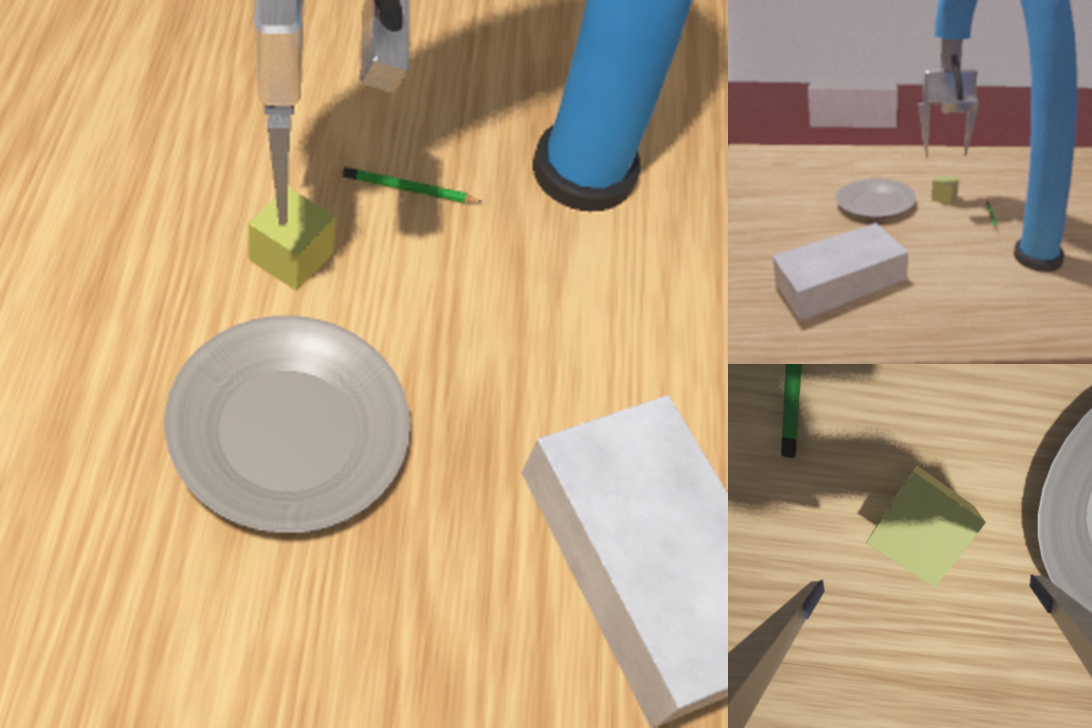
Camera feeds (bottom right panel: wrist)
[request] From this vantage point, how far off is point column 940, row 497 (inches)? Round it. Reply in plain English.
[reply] In this image, the depth of point column 940, row 497 is roughly 7 in.
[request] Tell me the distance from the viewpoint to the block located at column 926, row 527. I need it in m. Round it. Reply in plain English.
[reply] The range from the camera to the block located at column 926, row 527 is 0.18 m.
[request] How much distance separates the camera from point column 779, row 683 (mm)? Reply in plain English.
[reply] Point column 779, row 683 sits 276 mm from the camera.
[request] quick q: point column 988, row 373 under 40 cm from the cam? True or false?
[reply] True.
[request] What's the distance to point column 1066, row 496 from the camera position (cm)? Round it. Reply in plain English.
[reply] Along the camera's viewing axis, point column 1066, row 496 is 20 cm out.
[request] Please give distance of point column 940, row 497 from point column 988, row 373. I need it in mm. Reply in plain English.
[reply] Point column 940, row 497 and point column 988, row 373 sit about 87 mm from each other.
